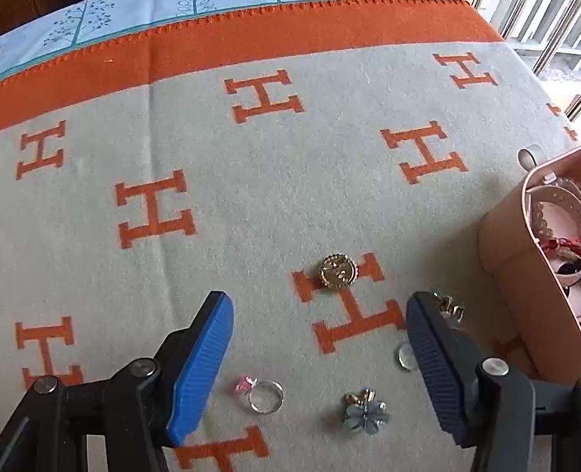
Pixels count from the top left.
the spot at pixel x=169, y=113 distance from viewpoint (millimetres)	225
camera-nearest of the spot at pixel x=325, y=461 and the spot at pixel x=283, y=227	spot at pixel x=325, y=461
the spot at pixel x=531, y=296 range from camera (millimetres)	151
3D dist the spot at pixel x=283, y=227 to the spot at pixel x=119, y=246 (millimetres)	95
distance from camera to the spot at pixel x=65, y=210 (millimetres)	195
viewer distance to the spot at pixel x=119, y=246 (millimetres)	187
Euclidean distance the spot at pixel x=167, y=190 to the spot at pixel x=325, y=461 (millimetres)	170
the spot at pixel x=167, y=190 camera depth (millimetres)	202
